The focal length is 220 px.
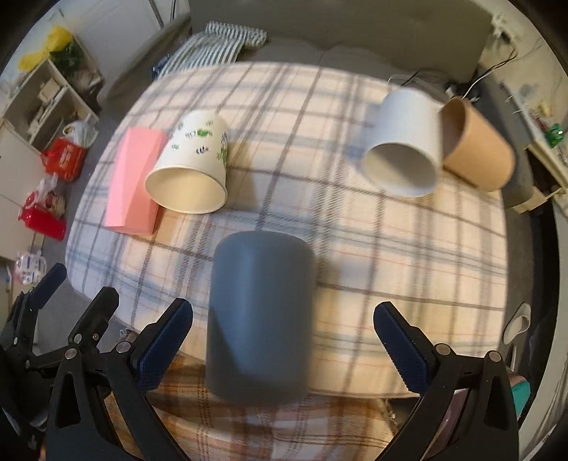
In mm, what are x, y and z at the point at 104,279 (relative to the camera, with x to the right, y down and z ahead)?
(-203, 47, 183)

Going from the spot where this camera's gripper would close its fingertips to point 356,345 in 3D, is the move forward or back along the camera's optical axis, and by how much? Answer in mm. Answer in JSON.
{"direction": "forward", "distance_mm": 30}

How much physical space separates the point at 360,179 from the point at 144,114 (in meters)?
0.324

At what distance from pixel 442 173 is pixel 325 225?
163 millimetres

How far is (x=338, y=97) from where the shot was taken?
0.232 meters

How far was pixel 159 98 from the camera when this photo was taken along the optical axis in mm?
255

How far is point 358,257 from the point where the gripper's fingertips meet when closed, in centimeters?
8.3

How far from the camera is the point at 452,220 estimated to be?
7.23 inches

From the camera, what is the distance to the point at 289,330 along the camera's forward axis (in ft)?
0.365

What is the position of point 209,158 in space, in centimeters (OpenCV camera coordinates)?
(-5.6, -6.0, 15.2)

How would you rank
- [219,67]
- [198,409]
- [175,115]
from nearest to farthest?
[198,409], [175,115], [219,67]

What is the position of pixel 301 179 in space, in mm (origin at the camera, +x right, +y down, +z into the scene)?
(17, -56, 201)

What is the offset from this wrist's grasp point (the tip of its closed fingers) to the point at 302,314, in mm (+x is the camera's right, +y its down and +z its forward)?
(10, 7, -10)

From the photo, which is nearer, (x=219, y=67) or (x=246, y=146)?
(x=246, y=146)

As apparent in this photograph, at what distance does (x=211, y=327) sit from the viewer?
11.6 cm

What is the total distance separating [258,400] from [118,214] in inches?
7.01

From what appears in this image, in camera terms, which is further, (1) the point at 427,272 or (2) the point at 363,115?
(2) the point at 363,115

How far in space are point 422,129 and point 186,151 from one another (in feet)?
0.614

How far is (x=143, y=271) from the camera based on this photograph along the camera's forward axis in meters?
0.184

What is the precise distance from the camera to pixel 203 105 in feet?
0.784

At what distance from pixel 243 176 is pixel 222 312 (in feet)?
0.450

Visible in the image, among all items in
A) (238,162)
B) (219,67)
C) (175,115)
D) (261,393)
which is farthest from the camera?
(219,67)

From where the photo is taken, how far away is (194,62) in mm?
501

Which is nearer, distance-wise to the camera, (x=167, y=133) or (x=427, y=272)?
(x=427, y=272)

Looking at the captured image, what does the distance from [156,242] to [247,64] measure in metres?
0.295

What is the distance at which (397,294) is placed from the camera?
169mm

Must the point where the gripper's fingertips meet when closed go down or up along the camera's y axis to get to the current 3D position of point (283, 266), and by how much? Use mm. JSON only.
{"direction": "up", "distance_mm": 21}
